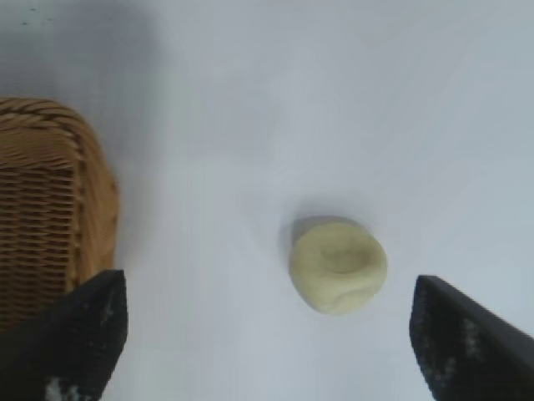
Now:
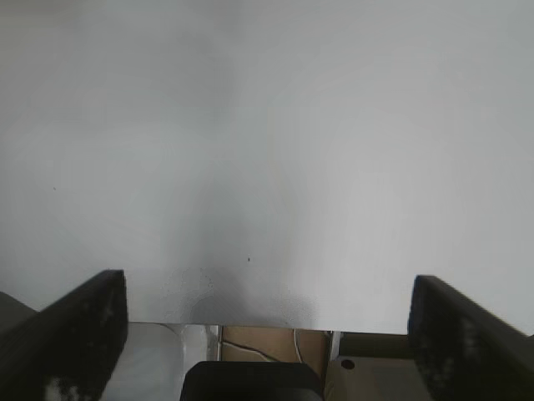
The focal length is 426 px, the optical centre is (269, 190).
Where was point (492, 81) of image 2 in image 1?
out of view
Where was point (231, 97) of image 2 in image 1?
out of view
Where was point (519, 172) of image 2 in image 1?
out of view
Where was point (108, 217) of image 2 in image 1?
out of view
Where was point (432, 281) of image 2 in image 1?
on the gripper
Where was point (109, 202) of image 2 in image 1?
out of view
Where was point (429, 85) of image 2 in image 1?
out of view
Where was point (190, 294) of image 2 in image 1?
out of view
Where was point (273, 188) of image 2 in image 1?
out of view
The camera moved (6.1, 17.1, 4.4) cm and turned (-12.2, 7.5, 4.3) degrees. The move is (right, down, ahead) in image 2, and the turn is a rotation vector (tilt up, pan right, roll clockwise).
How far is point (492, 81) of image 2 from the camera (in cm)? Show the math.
In image 1: out of view, so can't triangulate
Depth by eye: about 28.0 cm
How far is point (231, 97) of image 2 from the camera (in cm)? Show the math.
In image 1: out of view, so can't triangulate
Depth by eye: about 27.8 cm
